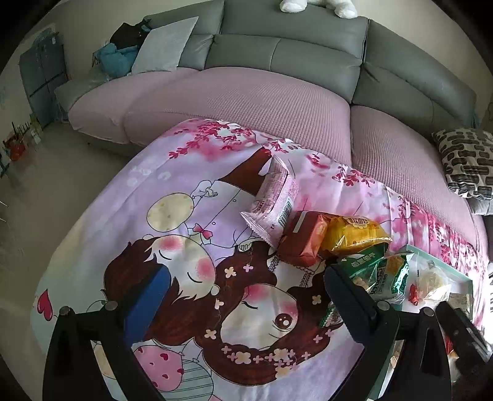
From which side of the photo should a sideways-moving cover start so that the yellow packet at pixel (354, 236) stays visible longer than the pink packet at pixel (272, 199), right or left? Left.
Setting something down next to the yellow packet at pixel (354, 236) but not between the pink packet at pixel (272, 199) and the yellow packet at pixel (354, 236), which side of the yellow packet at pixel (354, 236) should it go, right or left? Right.
